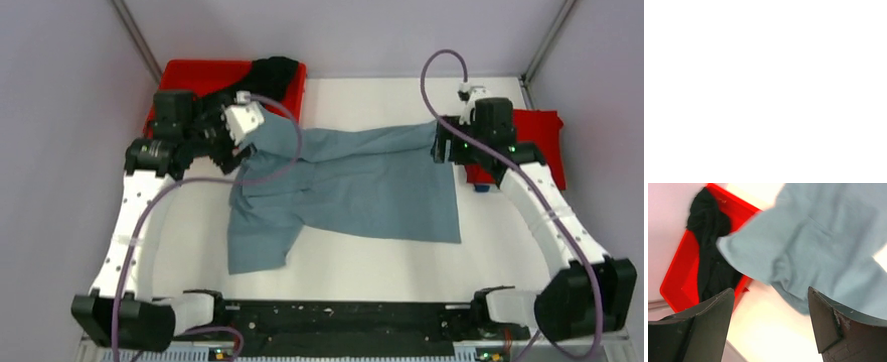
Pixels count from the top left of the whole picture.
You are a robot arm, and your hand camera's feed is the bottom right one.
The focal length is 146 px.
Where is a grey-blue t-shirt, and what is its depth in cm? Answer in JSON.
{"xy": [827, 246], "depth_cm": 37.0}
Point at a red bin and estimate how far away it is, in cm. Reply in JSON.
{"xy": [678, 280], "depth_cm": 55.7}
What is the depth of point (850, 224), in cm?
34.8
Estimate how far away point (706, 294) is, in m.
0.490
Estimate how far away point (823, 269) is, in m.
0.374
